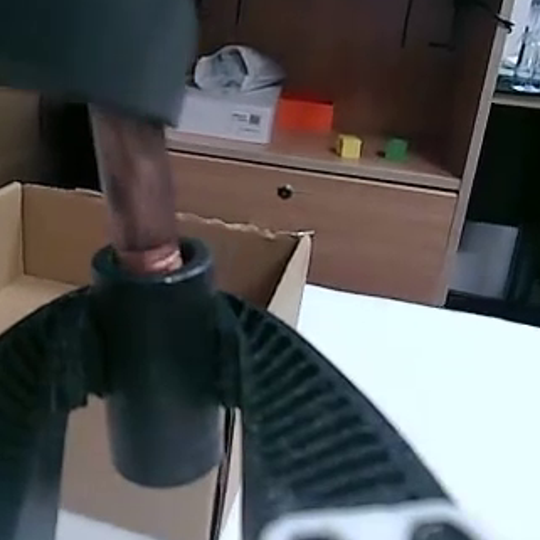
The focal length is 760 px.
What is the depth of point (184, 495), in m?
0.233
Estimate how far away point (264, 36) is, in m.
1.370
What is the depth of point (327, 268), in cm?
118.2
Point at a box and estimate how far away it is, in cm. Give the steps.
Location: (232, 116)
Endpoints: (225, 139), (230, 92)
Apparent size = sqrt((230 - 225)**2 + (139 - 92)**2) = 47 px
Actual size ~ 7.6 cm
Distance from the camera = focal length * actual size / apparent size = 760 * 7.6 / 47 = 122.9 cm
